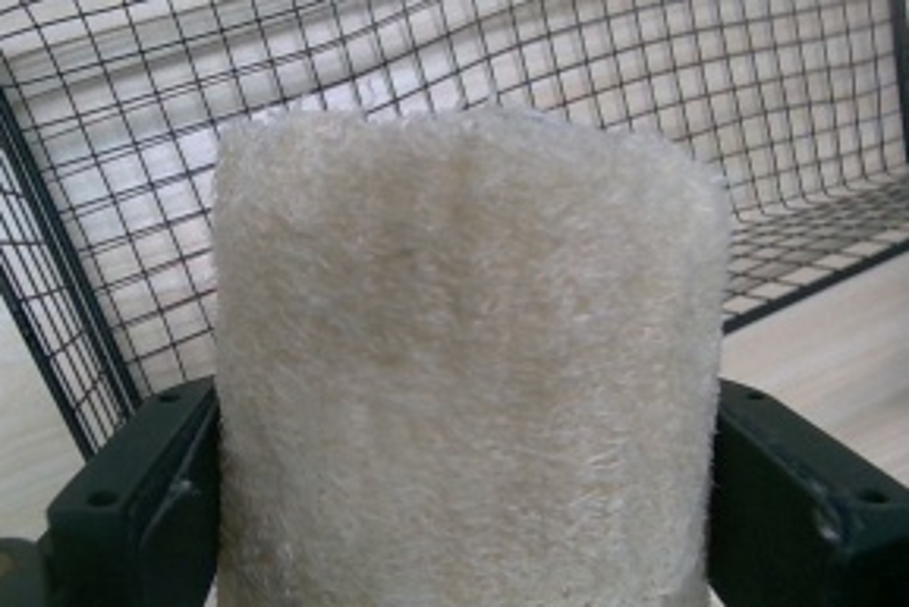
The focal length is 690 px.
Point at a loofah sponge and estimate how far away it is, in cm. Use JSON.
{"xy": [473, 256], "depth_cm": 6.9}
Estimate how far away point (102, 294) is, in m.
0.221
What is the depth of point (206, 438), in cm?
8.4
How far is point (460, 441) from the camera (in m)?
0.072
